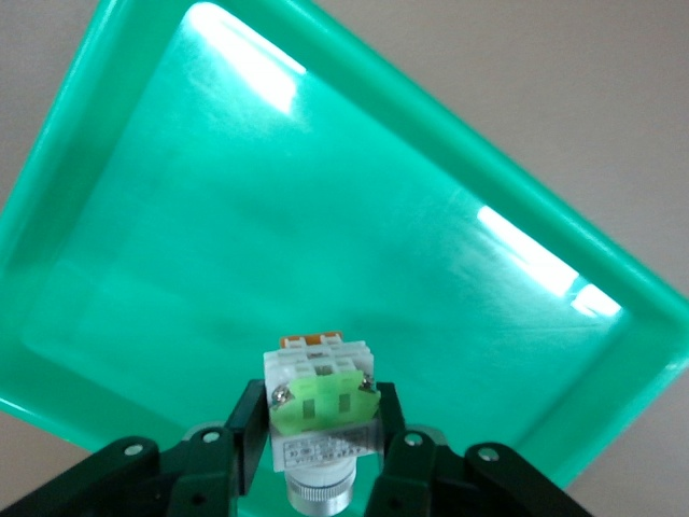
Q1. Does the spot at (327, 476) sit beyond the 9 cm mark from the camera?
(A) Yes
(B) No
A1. A

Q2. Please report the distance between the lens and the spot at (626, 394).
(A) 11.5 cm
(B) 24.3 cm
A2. B

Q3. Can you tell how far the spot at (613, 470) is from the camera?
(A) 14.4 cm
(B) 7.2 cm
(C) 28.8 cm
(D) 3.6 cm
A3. C

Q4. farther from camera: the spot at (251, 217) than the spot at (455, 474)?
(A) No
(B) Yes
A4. B

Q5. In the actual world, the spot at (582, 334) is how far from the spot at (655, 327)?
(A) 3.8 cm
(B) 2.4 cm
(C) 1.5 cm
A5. A

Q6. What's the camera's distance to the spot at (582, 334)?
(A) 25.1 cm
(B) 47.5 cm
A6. A

